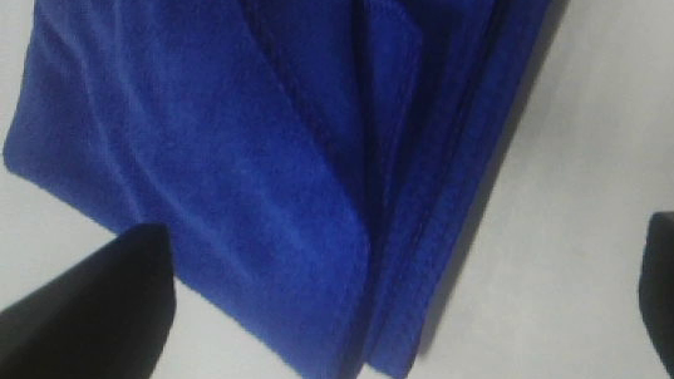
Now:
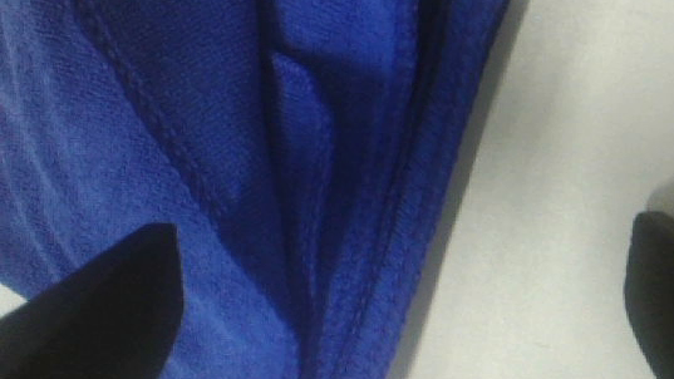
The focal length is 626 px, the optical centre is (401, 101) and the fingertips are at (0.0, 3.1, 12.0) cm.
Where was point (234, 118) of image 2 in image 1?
[331, 43]
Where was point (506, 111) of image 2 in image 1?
[563, 47]
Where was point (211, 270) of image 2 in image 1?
[293, 182]
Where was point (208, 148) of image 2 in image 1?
[309, 68]
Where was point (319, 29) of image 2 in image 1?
out of view
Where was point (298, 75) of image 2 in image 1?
[389, 8]
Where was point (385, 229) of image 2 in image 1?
[451, 149]
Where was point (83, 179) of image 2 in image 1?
[175, 102]
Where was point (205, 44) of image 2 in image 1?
out of view
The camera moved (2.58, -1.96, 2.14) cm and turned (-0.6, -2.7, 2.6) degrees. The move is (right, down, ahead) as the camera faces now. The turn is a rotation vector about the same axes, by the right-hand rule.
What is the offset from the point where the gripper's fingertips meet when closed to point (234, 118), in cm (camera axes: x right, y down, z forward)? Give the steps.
Match in image 1: (331, 43)
Lens distortion: small
Without the rotation = (331, 43) rotated by (0.6, 2.7, -2.6) degrees = (358, 39)
Parallax in x = 358 - 234 = 124 px
Pixels from centre = 358 - 401 = -43 px
Depth = (focal length * move right - pixels from centre * move ahead) / parallax = (626 * 2.58 - (-43) * 2.14) / 124 = (1615.08 - (-92.02)) / 124 = 1707.1 / 124 = 13.8 cm
Right of the camera = (x - centre x) * depth / focal length = (234 - 401) * 13.8 / 626 = -3.7 cm
Down from the camera = (y - centre y) * depth / focal length = (118 - 101) * 13.8 / 626 = 0.4 cm
Offset = (right, down, depth) - fingertips = (-3.7, 0.4, 13.8) - (0.0, 3.1, 12.0) = (-3.7, -2.7, 1.8) cm
Between the fingers? no
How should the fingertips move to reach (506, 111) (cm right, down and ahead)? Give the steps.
Match in image 1: (563, 47)
Lens distortion: small
Without the rotation = (563, 47) rotated by (0.6, 2.7, -2.6) degrees = (592, 32)
Parallax in x = 592 - 506 = 86 px
Pixels from centre = 592 - 401 = 191 px
Depth = (focal length * move right - pixels from centre * move ahead) / parallax = (626 * 2.58 - 191 * 2.14) / 86 = (1615.08 - 408.74) / 86 = 1206.34 / 86 = 14.0 cm
Right of the camera = (x - centre x) * depth / focal length = (506 - 401) * 14.0 / 626 = 2.3 cm
Down from the camera = (y - centre y) * depth / focal length = (111 - 101) * 14.0 / 626 = 0.2 cm
Offset = (right, down, depth) - fingertips = (2.3, 0.2, 14.0) - (0.0, 3.1, 12.0) = (2.3, -2.9, 2.0) cm
Between the fingers? no
